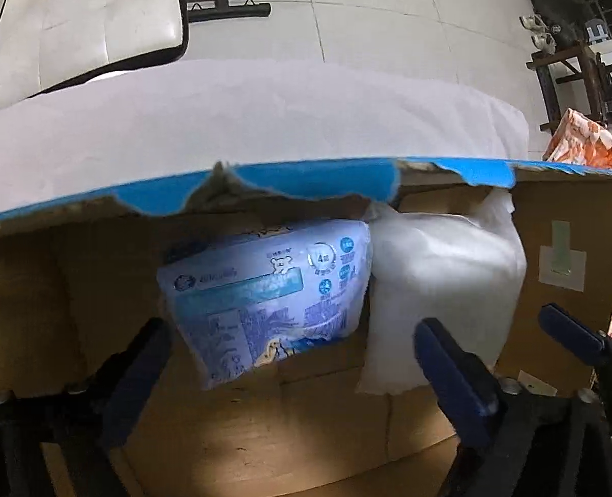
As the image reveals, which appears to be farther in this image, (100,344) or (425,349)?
(100,344)

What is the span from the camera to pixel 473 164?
67 mm

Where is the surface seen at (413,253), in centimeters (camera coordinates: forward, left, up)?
(13.6, -4.9, -0.2)

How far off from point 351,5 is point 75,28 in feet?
3.104

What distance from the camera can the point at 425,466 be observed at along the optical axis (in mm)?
218

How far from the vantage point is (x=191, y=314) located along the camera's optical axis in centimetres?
11.7

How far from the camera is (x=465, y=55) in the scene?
105.1cm

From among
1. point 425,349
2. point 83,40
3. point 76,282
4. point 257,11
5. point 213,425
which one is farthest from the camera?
point 257,11

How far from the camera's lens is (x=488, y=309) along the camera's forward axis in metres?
0.146

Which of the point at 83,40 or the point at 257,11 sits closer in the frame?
the point at 83,40

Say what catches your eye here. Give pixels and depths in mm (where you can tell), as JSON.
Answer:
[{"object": "white cloth", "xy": [188, 124]}, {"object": "cardboard box", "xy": [10, 292]}, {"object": "blue printed soft pack", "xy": [269, 297], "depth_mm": 126}]

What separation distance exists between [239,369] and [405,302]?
0.084 meters

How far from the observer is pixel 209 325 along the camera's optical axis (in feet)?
0.393

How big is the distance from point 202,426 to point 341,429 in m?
0.101

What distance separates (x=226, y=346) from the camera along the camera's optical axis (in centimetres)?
12.7

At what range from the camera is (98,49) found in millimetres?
356

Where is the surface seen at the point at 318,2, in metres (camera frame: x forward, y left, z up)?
(0.849, -0.055, 0.857)

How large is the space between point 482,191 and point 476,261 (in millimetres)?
56
